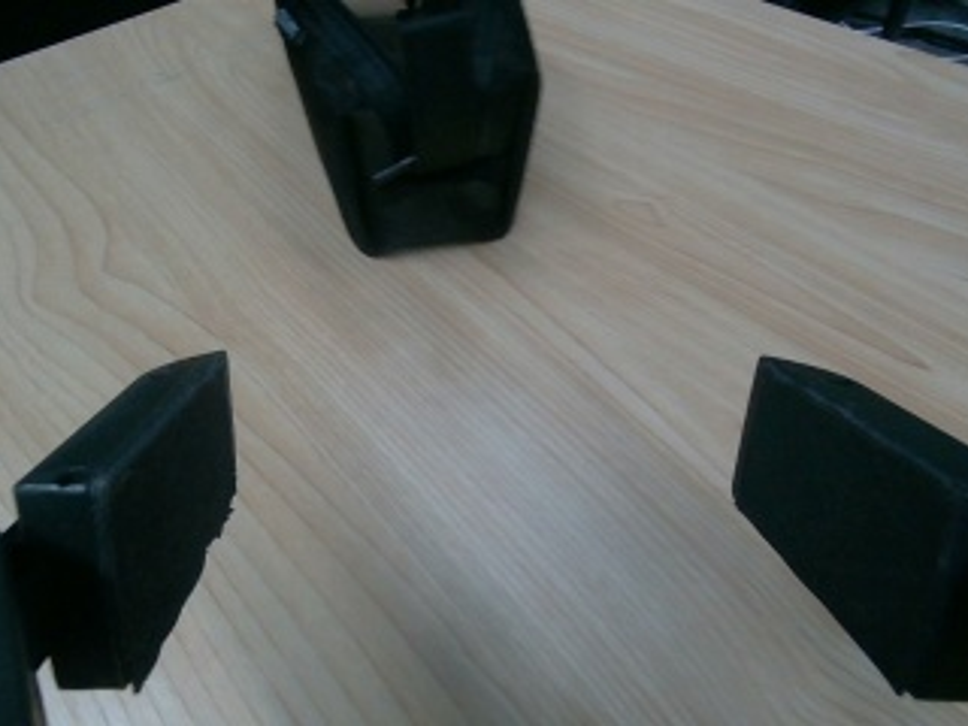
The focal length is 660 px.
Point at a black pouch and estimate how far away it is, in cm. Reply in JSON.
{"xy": [418, 83], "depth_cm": 17.8}
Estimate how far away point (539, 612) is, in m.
0.153
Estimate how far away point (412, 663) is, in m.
0.147
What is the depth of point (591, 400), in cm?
19.1
